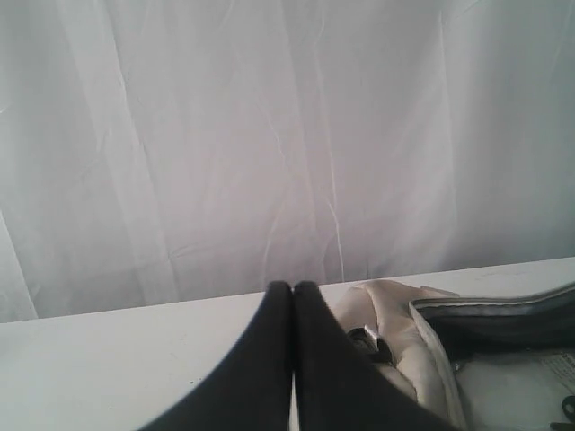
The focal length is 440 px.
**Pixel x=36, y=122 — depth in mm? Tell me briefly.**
Close to 747 mm.

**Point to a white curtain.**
x=270, y=135

